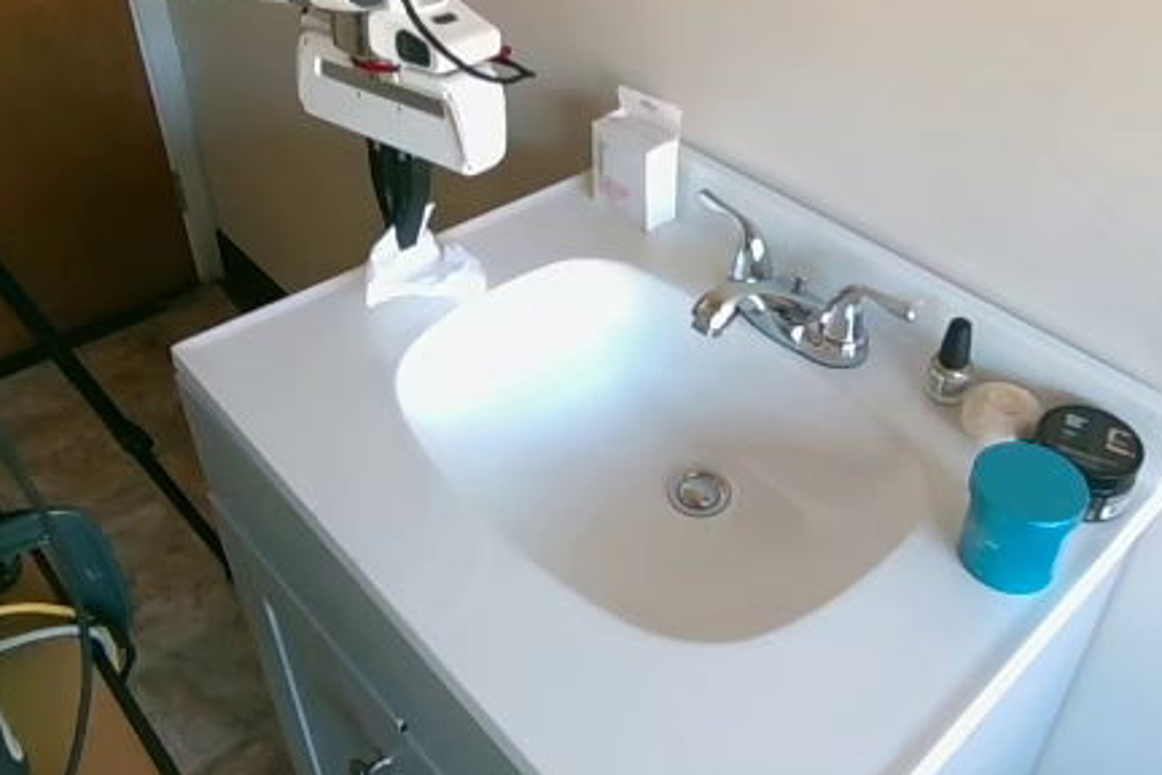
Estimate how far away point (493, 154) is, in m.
0.784
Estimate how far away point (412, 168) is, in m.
0.829
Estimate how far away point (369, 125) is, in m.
0.824
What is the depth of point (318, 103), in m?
0.854
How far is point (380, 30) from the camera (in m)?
0.746
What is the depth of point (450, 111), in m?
0.760
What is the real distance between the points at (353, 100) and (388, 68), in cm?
6.4
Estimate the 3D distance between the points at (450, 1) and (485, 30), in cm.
4.3
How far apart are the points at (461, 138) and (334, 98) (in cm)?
14.4
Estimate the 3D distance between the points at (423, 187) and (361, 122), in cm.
7.0
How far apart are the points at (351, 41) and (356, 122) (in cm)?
8.9
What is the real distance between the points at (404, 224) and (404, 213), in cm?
1.0
